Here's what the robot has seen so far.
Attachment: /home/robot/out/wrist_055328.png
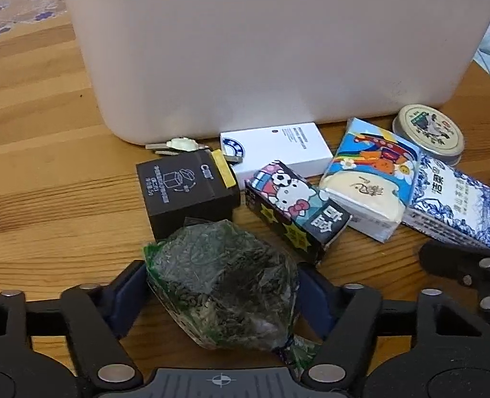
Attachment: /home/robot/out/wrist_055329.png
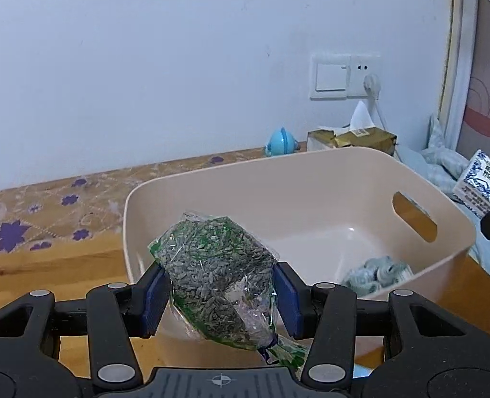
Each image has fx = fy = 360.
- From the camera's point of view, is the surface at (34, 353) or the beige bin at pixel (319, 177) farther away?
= beige bin at pixel (319, 177)
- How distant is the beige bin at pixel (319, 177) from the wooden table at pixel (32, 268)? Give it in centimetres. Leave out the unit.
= 38.1
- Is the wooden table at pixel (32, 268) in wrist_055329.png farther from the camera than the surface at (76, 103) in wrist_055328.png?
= yes
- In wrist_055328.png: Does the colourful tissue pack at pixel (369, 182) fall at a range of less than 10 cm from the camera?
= no
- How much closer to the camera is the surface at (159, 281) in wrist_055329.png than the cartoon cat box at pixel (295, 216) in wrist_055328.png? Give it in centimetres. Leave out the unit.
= 4.4
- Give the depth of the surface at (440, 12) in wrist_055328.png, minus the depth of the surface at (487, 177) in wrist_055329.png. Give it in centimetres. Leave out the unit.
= -3.4
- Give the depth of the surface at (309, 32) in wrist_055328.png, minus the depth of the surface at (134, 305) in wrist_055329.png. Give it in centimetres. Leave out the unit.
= 5.7
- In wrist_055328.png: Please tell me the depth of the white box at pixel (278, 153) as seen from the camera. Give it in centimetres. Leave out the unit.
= 20.1
